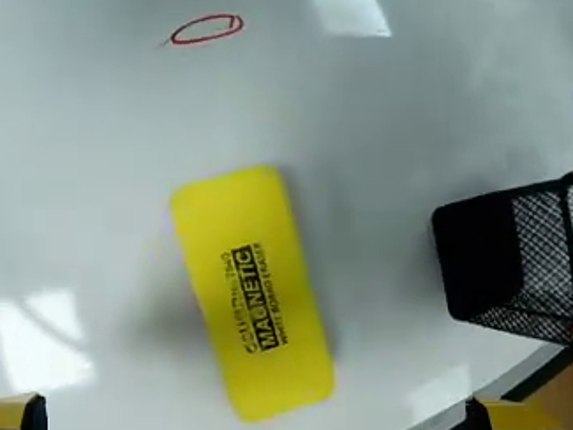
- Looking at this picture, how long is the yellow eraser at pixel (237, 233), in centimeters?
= 10.8
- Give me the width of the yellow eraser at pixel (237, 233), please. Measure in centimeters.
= 4.7
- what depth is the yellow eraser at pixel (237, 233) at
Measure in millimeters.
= 158
